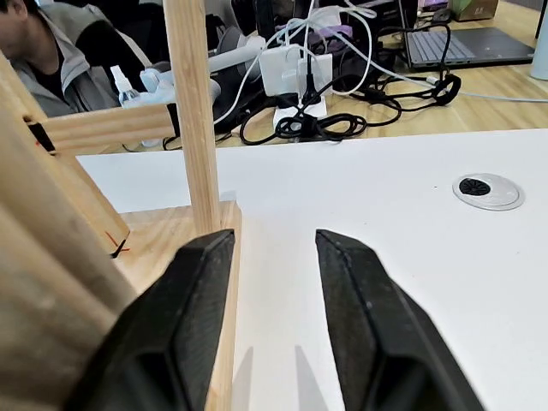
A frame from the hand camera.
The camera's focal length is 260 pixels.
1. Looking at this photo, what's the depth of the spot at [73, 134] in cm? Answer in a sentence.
The camera's distance to the spot at [73, 134] comes out to 19.7 centimetres.
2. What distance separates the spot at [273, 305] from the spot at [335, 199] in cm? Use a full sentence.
The segment joining the spot at [273, 305] and the spot at [335, 199] has a length of 14.1 centimetres.
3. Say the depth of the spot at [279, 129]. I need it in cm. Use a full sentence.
From where the picture was taken, the spot at [279, 129] is about 43.9 centimetres away.
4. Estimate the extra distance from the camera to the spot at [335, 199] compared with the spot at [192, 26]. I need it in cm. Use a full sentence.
Taking the spot at [192, 26] as the reference, the spot at [335, 199] is farther away by 14.8 centimetres.
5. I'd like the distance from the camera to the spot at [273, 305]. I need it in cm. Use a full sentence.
In camera coordinates, the spot at [273, 305] has a depth of 21.1 centimetres.
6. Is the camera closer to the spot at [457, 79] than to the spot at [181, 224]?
No
